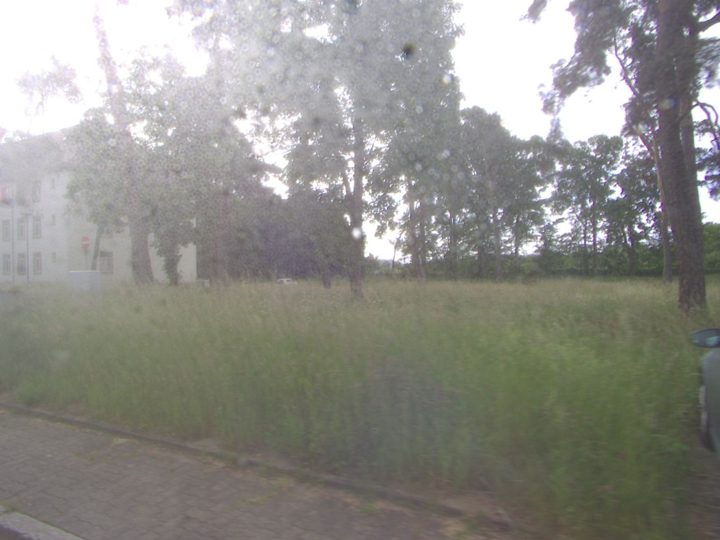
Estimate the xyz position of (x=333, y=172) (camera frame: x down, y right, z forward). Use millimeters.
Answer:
(-3793, -1090, 20594)

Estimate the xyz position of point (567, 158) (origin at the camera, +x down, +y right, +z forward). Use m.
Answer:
(-1.60, 3.10, 7.95)

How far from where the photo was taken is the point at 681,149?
10925 mm

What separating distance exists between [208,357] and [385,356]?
67.9 inches

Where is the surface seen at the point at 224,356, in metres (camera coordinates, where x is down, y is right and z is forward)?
(0.83, -1.36, 4.98)

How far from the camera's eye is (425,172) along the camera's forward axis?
19.9m

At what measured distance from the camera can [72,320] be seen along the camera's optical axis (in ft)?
20.9

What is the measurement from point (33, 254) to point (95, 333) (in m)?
52.9

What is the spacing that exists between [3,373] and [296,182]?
679 inches

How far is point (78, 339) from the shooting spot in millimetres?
6304

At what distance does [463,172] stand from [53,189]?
40.0 metres

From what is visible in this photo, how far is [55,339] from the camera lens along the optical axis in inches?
241

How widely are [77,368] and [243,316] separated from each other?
7.11ft

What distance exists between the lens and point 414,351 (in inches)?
183

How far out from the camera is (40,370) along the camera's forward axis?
5960 millimetres

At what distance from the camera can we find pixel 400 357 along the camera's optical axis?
4985 mm

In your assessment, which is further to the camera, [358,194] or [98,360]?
[358,194]

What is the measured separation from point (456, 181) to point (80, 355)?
46.2 m

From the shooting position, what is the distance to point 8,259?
5203 centimetres

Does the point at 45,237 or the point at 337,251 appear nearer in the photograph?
the point at 337,251

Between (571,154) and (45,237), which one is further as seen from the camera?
(45,237)

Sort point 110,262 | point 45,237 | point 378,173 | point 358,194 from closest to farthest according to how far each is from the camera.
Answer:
point 358,194 < point 378,173 < point 45,237 < point 110,262

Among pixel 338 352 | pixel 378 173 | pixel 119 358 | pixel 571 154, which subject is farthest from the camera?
pixel 378 173
